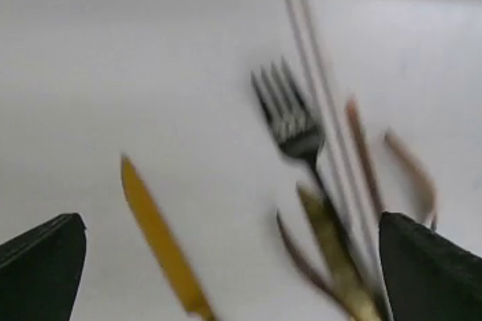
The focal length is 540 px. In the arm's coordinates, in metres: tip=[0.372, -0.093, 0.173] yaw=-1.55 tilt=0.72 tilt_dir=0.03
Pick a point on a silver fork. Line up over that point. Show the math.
Silver fork: at (290, 117)
Going straight down, the gripper lands at: (242, 146)
Error right in the picture ≈ 0.027 m
Error up in the picture ≈ 0.016 m
Picture right, in the arm's axes = (cos(yaw), sin(yaw)) = (cos(-1.55), sin(-1.55)) = (0.021, -1.000)
Picture up, in the arm's axes = (-sin(yaw), cos(yaw)) = (1.000, 0.021)
Move = error right * picture right + error up * picture up = 0.027 * (0.021, -1.000) + 0.016 * (1.000, 0.021) = (0.017, -0.027) m
New position = tip + move = (0.372, -0.093) + (0.017, -0.027) = (0.389, -0.120) m
Distance to move = sqrt(0.017^2 + (-0.027)^2) = 0.032 m
Already lined up (within 0.02 m)? 0.032 >= 0.02, so no
